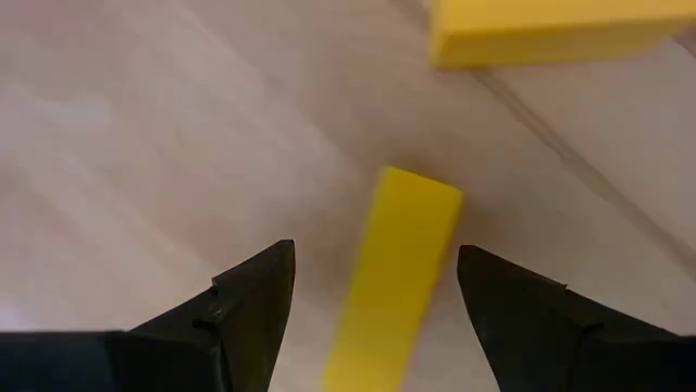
- Not the pixel distance, the real one: how far is pixel 413,49 from the yellow block at 397,273?
- Around 7.2 cm
- Not the pixel distance, the real one: how far is pixel 349,45 from pixel 455,123?
- Around 4.3 cm
- Not the pixel distance, the real one: how far is pixel 668,222 from pixel 177,125?
- Around 16.5 cm
- Not the pixel distance, the real one: how far is pixel 66,315 from pixel 168,58?
- Around 10.9 cm
